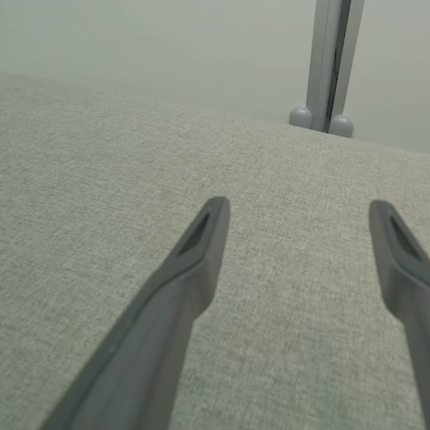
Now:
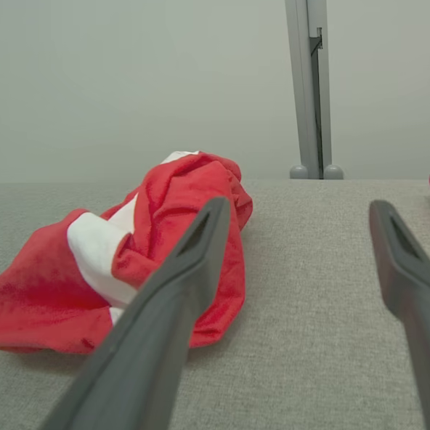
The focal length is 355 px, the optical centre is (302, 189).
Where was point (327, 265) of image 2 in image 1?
[311, 282]
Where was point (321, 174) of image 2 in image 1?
[327, 124]
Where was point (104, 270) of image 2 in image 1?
out of view
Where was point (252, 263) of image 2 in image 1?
hidden
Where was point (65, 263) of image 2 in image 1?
out of view
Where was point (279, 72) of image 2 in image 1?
out of view
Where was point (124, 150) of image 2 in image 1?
[97, 48]
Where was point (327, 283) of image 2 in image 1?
[305, 319]
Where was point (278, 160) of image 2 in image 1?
[279, 98]
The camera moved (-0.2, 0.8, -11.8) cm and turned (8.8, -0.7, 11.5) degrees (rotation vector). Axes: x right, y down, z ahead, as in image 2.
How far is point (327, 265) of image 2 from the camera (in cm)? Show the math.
Match in image 1: (311, 282)
Lens distortion: small
Without the rotation = (311, 282) rotated by (-8.8, 0.7, -11.5) degrees = (341, 339)
Disparity in y = 339 − 265 = 74 px
Pixels from centre = 339 − 189 = 150 px
Depth = (focal length × move down − pixels from centre × move ahead) ÷ disparity = (355 × 0.8 − 150 × (-11.8)) ÷ 74 = (284 − (-1770)) ÷ 74 = 2054 ÷ 74 = 27.8 cm
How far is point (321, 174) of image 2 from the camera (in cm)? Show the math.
Match in image 1: (327, 124)
Lens distortion: small
Without the rotation = (327, 124) rotated by (-8.8, 0.7, -11.5) degrees = (323, 175)
Disparity in x = 323 − 321 = 2 px, too small to triangulate
Depth by eye ≈ 73.9 cm
